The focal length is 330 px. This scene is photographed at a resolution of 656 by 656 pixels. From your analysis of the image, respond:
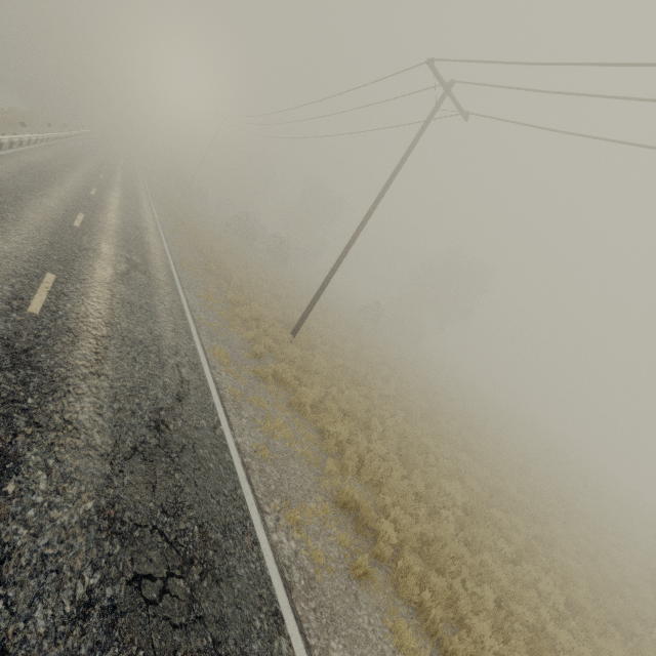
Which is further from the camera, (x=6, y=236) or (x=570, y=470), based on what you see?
(x=570, y=470)

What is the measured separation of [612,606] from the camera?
9.30 metres

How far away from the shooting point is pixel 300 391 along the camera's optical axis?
34.7 feet

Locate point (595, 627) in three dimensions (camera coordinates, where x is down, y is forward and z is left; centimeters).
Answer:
(719, 786, -640)

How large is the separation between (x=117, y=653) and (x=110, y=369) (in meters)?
4.56

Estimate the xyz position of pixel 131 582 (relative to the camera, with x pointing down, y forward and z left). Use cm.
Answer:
(276, 355, 212)

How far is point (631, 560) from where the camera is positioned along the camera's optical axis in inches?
581

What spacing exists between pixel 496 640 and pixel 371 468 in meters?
3.88

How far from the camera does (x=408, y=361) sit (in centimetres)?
2739

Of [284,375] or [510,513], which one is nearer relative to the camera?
[284,375]

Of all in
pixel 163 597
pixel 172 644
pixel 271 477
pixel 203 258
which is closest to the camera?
pixel 172 644

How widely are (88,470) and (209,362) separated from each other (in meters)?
4.96

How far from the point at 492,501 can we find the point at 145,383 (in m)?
11.9

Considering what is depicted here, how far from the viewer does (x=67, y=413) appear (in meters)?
4.92

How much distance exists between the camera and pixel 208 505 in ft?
16.3

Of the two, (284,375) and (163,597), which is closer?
(163,597)

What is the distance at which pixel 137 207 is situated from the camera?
71.1ft

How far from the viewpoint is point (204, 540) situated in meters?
4.45

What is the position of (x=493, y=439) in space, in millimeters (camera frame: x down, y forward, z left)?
(6670, 19672, -9928)

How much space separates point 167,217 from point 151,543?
26.5 m

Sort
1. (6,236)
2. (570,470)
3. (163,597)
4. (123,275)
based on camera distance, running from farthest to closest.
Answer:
(570,470)
(123,275)
(6,236)
(163,597)
